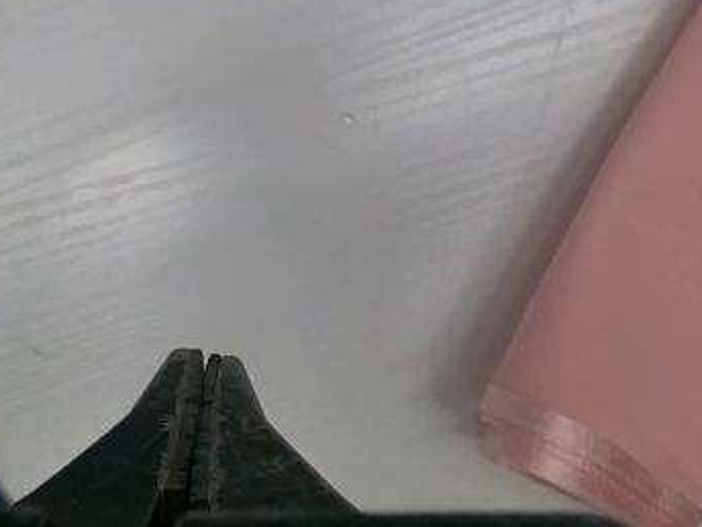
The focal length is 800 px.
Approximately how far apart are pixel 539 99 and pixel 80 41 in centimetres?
13.9

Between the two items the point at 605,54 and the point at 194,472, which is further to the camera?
the point at 605,54

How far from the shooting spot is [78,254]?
0.238 metres

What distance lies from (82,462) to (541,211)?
0.637ft

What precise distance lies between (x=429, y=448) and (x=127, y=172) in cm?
13.1

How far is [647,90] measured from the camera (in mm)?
243

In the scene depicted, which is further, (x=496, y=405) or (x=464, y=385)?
(x=464, y=385)

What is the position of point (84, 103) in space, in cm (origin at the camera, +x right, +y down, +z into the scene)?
(-8.0, -4.8, 23.1)

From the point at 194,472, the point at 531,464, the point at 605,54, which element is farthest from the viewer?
the point at 605,54

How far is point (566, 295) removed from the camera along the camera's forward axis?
0.232m

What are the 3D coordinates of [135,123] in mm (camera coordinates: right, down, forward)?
(-65, -42, 234)

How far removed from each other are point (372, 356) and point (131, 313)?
7.7cm

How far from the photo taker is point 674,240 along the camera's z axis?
9.01 inches

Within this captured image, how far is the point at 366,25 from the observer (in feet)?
0.788

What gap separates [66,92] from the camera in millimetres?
230

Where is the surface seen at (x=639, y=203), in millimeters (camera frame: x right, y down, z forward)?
(78, -16, 230)

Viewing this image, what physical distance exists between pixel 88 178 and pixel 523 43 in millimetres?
136

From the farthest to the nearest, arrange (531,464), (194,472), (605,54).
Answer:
(605,54) → (531,464) → (194,472)

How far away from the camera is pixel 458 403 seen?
10.36 inches

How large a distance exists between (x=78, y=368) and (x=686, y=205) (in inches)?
7.16

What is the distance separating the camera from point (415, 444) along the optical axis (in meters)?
0.263

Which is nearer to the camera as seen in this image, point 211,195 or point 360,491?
point 211,195

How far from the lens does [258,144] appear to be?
0.790ft
